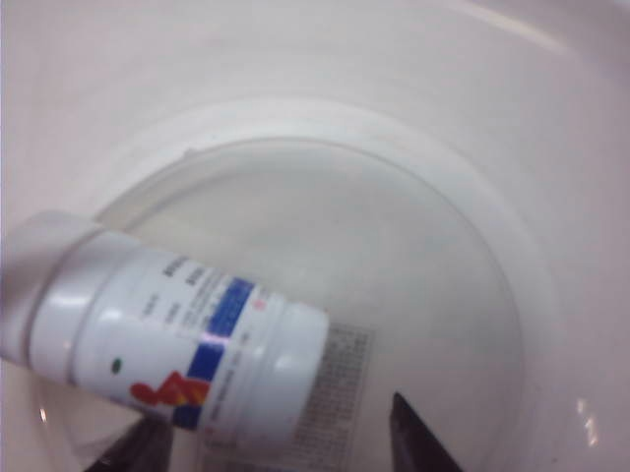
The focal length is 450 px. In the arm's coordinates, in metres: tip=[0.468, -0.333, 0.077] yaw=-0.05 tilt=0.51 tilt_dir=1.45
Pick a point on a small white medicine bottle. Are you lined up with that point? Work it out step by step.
Small white medicine bottle: at (168, 344)
Where the gripper would land: (279, 415)
Offset right in the picture ~ -0.020 m
Offset up in the picture ~ 0.018 m
Picture right, in the arm's axes = (cos(yaw), sin(yaw)) = (cos(-0.05), sin(-0.05)) = (0.999, -0.050)
Picture up, in the arm's axes = (-sin(yaw), cos(yaw)) = (0.050, 0.999)
Move = offset right * picture right + offset up * picture up = -0.020 * (0.999, -0.050) + 0.018 * (0.050, 0.999) = (-0.019, 0.019) m
Target = tip + move = (0.468, -0.333) + (-0.019, 0.019) = (0.449, -0.314) m
Distance to move = sqrt((-0.019)**2 + 0.019**2) = 0.027 m
Lined up (within 0.02 m)? 0.027 >= 0.02, so no
